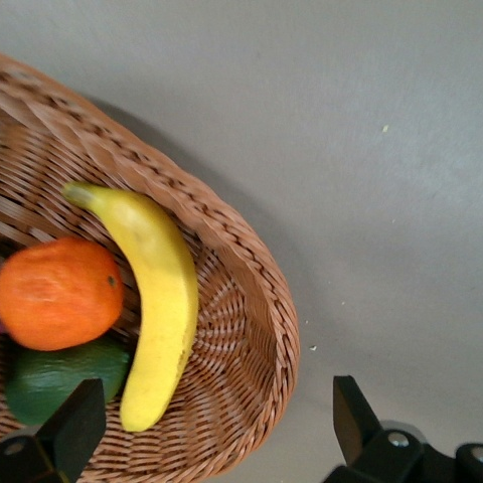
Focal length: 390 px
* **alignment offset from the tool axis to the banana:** Left by 4.4 cm, then up by 1.2 cm.
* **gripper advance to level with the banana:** 8.8 cm.
